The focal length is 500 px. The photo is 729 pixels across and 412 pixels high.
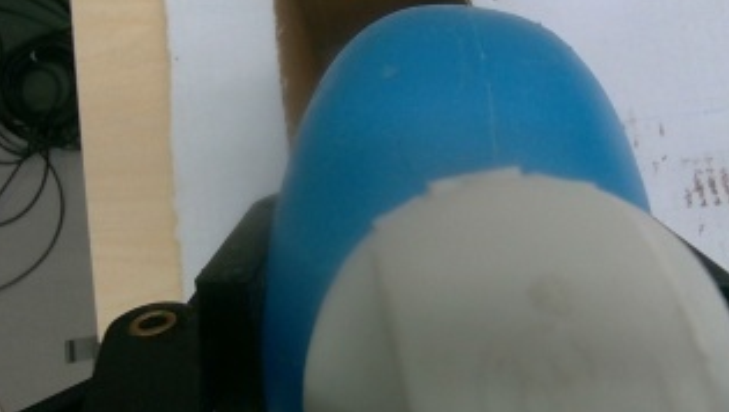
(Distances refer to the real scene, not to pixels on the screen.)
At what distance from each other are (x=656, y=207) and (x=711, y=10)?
17.1 cm

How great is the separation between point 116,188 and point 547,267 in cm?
44.5

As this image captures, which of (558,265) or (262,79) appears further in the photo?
(262,79)

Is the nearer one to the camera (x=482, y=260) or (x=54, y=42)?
(x=482, y=260)

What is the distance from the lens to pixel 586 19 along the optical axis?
1.320ft

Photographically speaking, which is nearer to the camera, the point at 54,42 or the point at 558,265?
the point at 558,265

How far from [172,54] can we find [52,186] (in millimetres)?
867

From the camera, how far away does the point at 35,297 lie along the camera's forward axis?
1.13 m

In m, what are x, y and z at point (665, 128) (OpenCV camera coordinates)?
(0.247, -0.064, 0.397)

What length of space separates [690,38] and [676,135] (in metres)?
0.08

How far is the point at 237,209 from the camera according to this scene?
42.4 centimetres

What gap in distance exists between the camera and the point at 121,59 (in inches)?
17.36

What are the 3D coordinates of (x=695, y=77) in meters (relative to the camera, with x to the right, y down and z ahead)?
(0.273, -0.106, 0.395)

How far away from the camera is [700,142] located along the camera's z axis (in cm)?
39.5

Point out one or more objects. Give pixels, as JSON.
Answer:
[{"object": "bottle", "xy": [457, 133]}]

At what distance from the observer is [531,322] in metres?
0.06

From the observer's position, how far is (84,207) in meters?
1.12

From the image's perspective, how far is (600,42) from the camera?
1.317ft
